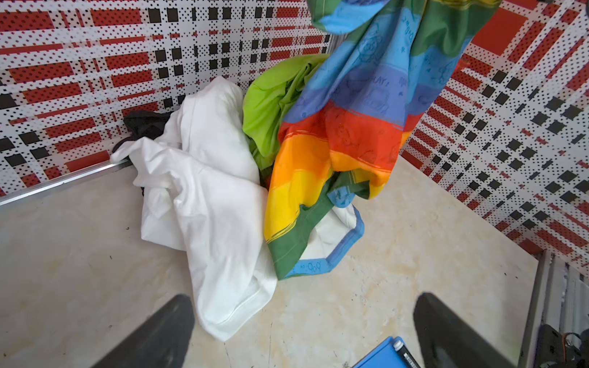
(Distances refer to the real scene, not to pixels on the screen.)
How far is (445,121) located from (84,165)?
84.1 centimetres

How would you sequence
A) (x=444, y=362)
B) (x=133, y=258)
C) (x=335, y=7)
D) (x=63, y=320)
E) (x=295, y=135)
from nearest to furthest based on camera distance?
(x=444, y=362) < (x=335, y=7) < (x=295, y=135) < (x=63, y=320) < (x=133, y=258)

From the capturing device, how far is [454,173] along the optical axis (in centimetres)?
65.8

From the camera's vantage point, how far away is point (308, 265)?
42.7 cm

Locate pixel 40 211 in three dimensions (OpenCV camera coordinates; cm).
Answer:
(-41.3, 4.1, 41.4)

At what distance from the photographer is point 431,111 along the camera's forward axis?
63.6 cm

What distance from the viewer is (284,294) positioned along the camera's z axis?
1.326 feet

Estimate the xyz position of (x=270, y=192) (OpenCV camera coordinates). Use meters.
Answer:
(-0.029, 0.010, 0.316)

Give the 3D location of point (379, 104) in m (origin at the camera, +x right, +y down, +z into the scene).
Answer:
(0.090, -0.079, 0.252)

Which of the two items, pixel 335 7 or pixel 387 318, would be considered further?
pixel 387 318

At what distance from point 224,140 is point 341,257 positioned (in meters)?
0.289

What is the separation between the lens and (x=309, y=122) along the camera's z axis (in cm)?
30.2

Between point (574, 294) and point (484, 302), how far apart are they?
0.769 ft

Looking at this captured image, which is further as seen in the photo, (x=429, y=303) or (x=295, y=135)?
(x=295, y=135)

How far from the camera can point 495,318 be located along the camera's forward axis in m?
0.450

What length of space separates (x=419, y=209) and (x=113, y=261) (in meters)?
0.611

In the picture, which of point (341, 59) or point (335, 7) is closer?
point (335, 7)

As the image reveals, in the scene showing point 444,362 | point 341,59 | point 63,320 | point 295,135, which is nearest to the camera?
point 444,362

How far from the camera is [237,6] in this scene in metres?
0.497

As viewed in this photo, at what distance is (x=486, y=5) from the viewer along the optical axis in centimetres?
21.8

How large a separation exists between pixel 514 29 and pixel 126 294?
815 millimetres

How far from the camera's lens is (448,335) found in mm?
72

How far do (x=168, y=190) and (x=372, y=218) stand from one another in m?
0.402
